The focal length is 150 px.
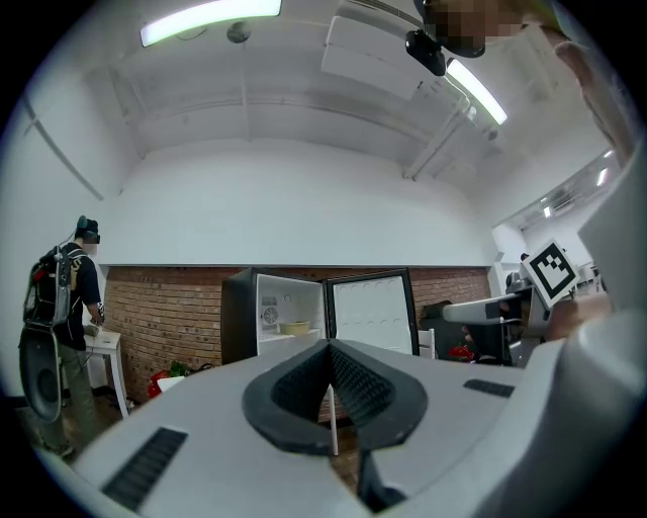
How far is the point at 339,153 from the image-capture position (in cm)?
178.5

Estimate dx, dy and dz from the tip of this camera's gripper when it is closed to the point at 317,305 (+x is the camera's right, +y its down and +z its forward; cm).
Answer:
(-4.5, 18.6, 67.5)

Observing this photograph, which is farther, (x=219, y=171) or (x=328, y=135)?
(x=328, y=135)

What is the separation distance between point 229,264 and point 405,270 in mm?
1203

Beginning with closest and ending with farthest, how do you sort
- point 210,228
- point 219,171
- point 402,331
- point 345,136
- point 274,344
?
point 274,344, point 402,331, point 210,228, point 219,171, point 345,136

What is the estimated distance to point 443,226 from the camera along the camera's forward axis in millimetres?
1886

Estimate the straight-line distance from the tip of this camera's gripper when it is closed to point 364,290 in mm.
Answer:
641

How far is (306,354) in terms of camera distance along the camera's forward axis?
8.9 centimetres

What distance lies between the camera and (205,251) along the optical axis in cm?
106.3

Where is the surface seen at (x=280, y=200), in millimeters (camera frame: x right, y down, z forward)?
(-419, -557, 1356)

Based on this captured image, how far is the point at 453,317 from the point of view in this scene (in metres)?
0.157

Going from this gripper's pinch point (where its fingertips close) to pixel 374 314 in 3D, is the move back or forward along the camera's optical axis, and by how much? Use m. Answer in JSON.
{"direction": "forward", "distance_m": 0.563}

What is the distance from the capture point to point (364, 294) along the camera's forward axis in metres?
0.711

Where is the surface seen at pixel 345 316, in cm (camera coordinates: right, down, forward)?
(9.8, 27.5, 71.3)

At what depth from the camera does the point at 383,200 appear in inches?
66.62

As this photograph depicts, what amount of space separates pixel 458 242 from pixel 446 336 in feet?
4.993

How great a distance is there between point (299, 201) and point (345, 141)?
1217 millimetres

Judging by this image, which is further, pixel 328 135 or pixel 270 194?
pixel 328 135

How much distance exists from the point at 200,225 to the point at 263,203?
1.961 ft

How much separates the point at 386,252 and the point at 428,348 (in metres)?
0.938

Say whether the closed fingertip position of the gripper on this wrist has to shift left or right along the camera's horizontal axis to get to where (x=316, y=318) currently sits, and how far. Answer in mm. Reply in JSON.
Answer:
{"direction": "left", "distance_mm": 50}

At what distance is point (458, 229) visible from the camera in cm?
198.7

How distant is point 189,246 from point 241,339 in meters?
1.080

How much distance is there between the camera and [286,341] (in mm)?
559

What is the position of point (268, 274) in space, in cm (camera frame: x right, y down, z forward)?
(-21.3, 5.6, 55.3)

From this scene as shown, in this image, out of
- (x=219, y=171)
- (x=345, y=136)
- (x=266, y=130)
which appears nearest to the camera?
(x=219, y=171)

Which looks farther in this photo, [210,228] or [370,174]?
[370,174]
